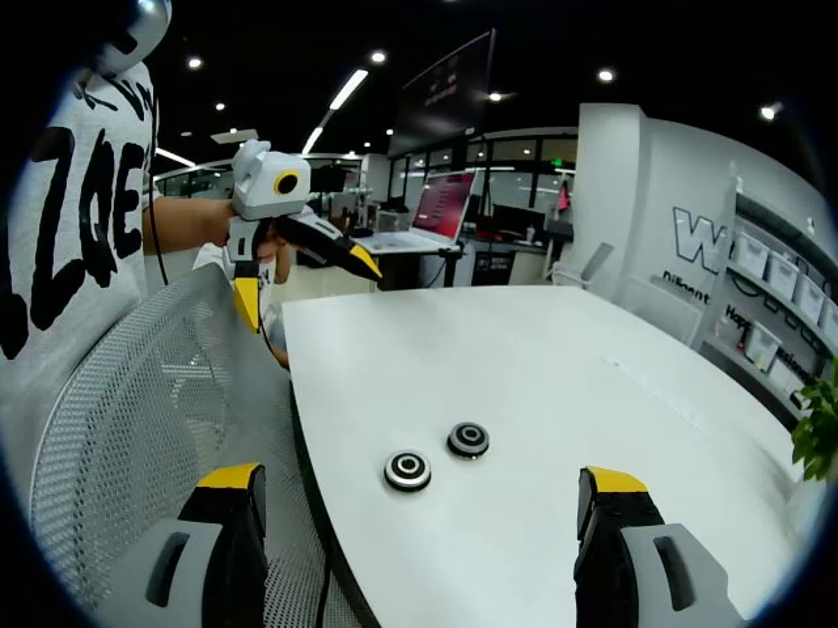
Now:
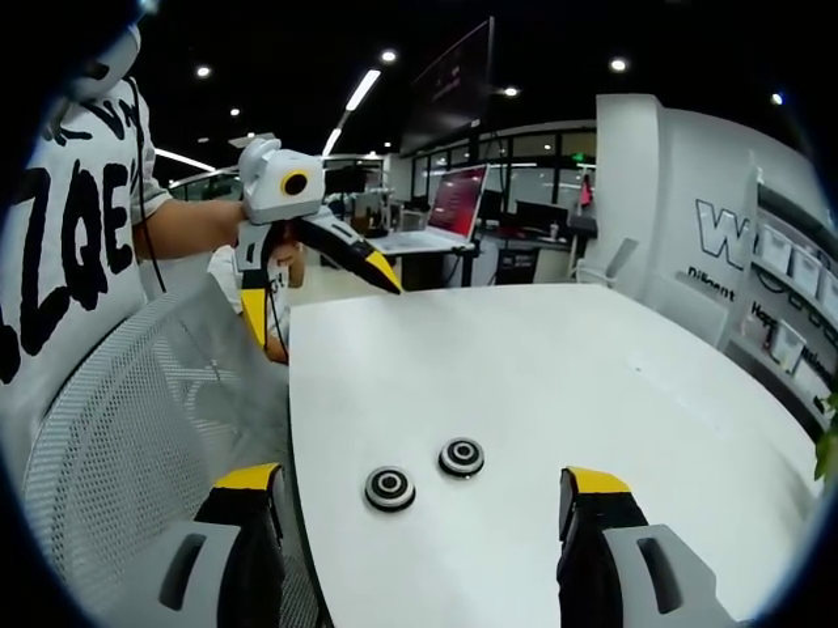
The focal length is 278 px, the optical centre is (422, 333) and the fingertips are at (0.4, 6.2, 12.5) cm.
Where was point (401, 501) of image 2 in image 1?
[419, 482]
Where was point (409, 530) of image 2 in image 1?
[427, 510]
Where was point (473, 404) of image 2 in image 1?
[471, 394]
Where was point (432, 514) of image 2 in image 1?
[447, 494]
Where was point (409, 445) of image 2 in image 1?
[418, 430]
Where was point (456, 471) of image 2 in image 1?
[464, 452]
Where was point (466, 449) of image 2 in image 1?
[473, 432]
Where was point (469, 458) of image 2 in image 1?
[476, 440]
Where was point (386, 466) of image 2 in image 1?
[404, 449]
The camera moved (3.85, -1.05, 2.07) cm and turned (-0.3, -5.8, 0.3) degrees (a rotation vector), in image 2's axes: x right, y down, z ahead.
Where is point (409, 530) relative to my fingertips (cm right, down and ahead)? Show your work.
In image 1: (427, 510)
Lens distortion: too large to triangulate
Estimated depth: about 18.6 cm
Right of the camera: about -1.1 cm
Down from the camera: about 16.2 cm
From the fingertips = (right, down, depth) - fingertips = (-1.1, 16.2, 18.6) - (0.4, 6.2, 12.5) = (-1.5, 10.0, 6.1) cm
Is that point where the fingertips would close? no
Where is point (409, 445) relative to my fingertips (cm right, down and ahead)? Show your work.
In image 1: (418, 430)
Lens distortion: small
Without the rotation = (418, 430) rotated by (0.3, 5.8, -0.3) degrees = (447, 429)
Shift in x = 447 - 409 = 38 px
Pixels from centre = 447 - 422 = 25 px
Depth = (focal length * move right - pixels from centre * move ahead) / shift = (278 * 3.85 - 25 * 2.07) / 38 = (1070.3 - 51.75) / 38 = 1018.55 / 38 = 26.8 cm
Right of the camera: about -1.4 cm
Down from the camera: about 11.5 cm
From the fingertips = (right, down, depth) - fingertips = (-1.4, 11.5, 26.8) - (0.4, 6.2, 12.5) = (-1.8, 5.3, 14.3) cm
Is that point where the fingertips would close? no
